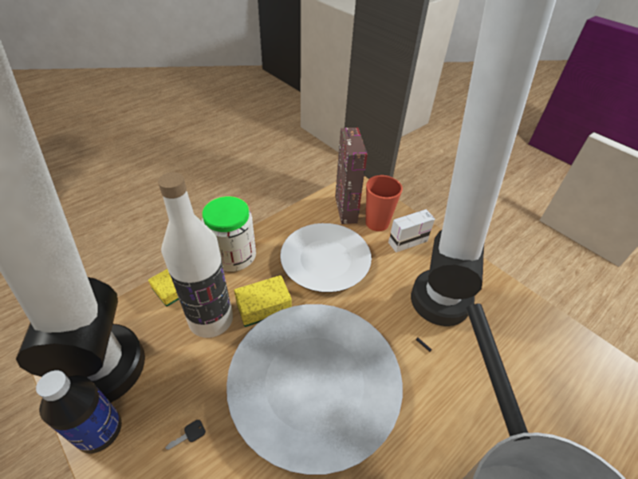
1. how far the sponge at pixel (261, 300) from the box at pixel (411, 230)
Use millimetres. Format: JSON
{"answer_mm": 320}
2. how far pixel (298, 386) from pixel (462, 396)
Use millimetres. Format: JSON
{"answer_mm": 251}
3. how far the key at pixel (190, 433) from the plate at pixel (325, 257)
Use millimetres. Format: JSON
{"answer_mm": 385}
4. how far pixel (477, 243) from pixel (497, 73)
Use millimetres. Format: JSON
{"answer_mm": 251}
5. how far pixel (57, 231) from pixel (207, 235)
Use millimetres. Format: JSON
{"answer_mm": 182}
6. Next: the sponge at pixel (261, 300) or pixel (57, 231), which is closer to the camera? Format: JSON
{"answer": "pixel (57, 231)"}
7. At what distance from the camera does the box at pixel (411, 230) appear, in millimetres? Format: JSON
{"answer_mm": 793}
